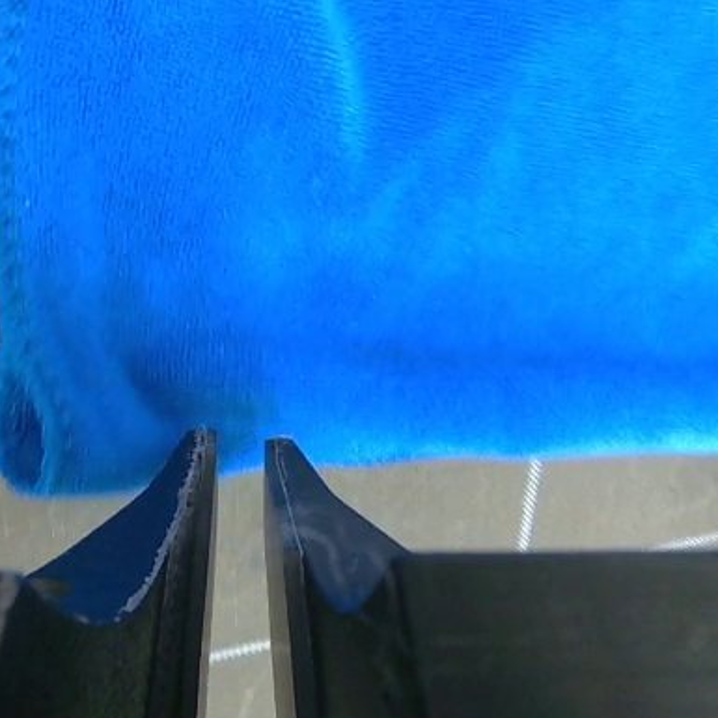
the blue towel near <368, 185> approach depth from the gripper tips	5 centimetres
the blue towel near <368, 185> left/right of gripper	right
